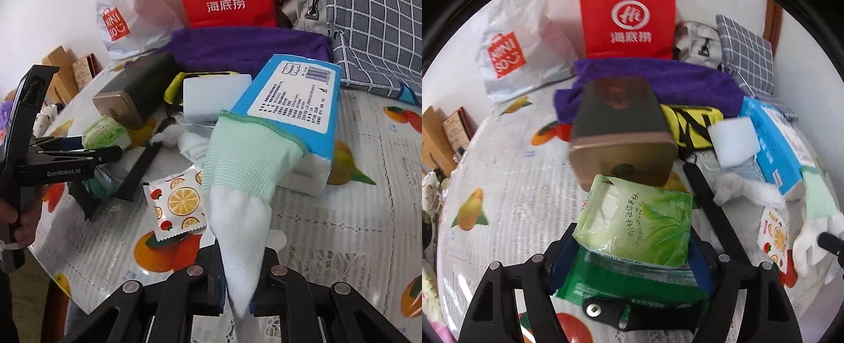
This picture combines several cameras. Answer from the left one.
Query: distance from camera to the counter at x=399, y=185 (cm)? A rough figure will do.
Result: 14
Query: which is deeper the spot at x=172, y=79 or the spot at x=307, y=316
Result: spot at x=172, y=79
Query: Straight-line distance, the spot at x=129, y=20 to the counter at x=399, y=185 (cm)? A rough figure will do.
Result: 61
Query: Is the spot at x=237, y=111 nearer the camera than the spot at x=223, y=32 is?
Result: Yes
Query: Which one is closer to the lens, the spot at x=229, y=258 or the spot at x=129, y=20, in this image?
Result: spot at x=229, y=258
